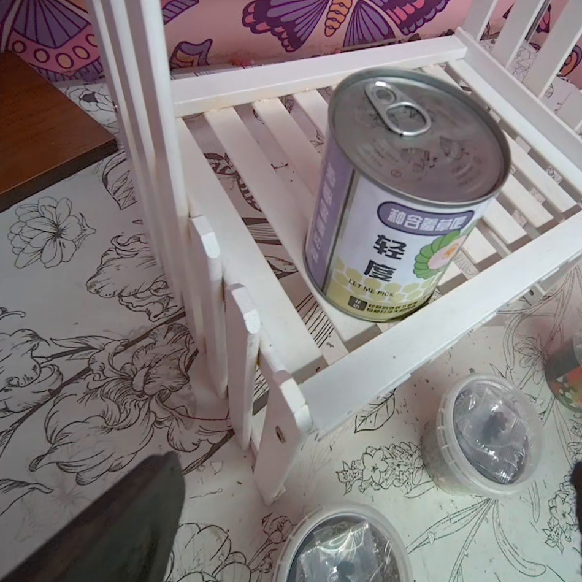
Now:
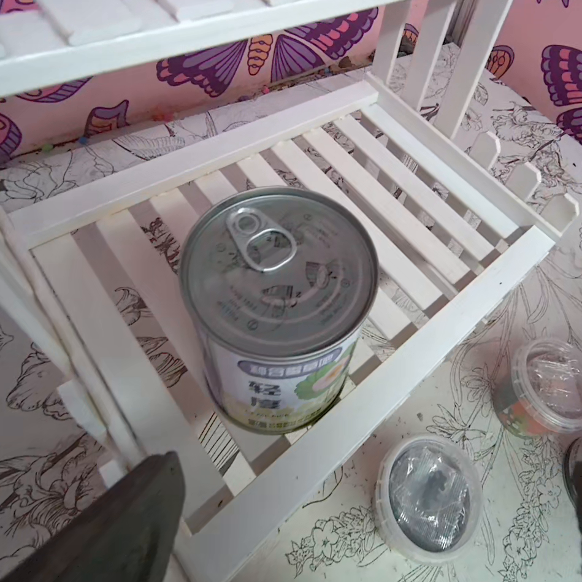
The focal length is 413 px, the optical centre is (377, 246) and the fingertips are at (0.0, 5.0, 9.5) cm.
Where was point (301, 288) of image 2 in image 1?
[437, 155]
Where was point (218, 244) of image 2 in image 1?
[359, 105]
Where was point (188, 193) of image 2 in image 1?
[288, 105]
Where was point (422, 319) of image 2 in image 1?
[505, 251]
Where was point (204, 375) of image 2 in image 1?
[304, 258]
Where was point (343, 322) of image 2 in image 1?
[476, 190]
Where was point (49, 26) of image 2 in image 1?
out of view
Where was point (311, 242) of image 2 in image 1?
[444, 122]
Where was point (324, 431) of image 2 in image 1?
[418, 323]
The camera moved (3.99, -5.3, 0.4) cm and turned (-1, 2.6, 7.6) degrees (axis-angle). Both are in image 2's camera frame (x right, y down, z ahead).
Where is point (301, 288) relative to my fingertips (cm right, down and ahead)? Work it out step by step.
Same point in image 1: (437, 155)
Lens distortion: small
Corrected for the turn = (437, 155) rotated by (1, -2.6, -7.6) degrees = (405, 142)
Parallax in y = 142 - 288 = -146 px
Pixels from centre = 142 - 246 = -104 px
Depth = (focal length * move down - pixels from centre * move ahead) / parallax = (413 * (-5.3) - (-104) * 0.4) / (-146) = (-2188.9 - (-41.6)) / (-146) = -2147.3 / (-146) = 14.7 cm
Right of the camera = (x - centre x) * depth / focal length = (301 - 377) * 14.7 / 413 = -2.7 cm
Down from the camera = (y - centre y) * depth / focal length = (288 - 246) * 14.7 / 413 = 1.5 cm
From the fingertips = (right, down, depth) - fingertips = (-2.7, 1.5, 14.7) - (0.0, 5.0, 9.5) = (-2.7, -3.5, 5.2) cm
Between the fingers? no
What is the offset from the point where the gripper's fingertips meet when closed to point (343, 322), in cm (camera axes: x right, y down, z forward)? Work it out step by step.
Same point in image 1: (476, 190)
Lens distortion: small
Corrected for the turn = (476, 190) rotated by (1, -2.6, -7.6) degrees = (448, 172)
Parallax in y = 172 - 322 = -150 px
Pixels from centre = 172 - 246 = -74 px
Depth = (focal length * move down - pixels from centre * move ahead) / parallax = (413 * (-5.3) - (-74) * 0.4) / (-150) = (-2188.9 - (-29.6)) / (-150) = -2159.3 / (-150) = 14.4 cm
Right of the camera ~ -1.2 cm
Down from the camera ~ 2.5 cm
From the fingertips = (right, down, depth) - fingertips = (-1.2, 2.5, 14.4) - (0.0, 5.0, 9.5) = (-1.2, -2.5, 4.9) cm
Between the fingers? no
